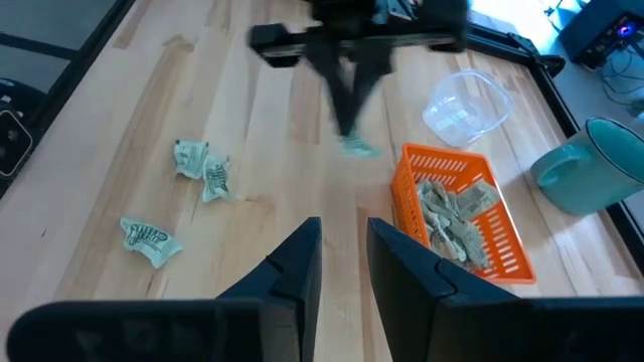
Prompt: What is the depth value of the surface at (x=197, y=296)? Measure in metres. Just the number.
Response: 0.268

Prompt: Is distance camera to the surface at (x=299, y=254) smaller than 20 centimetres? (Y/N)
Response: Y

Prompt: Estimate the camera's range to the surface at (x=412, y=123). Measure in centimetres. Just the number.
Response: 47.2

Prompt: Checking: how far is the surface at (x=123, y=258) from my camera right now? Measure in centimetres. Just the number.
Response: 26.8

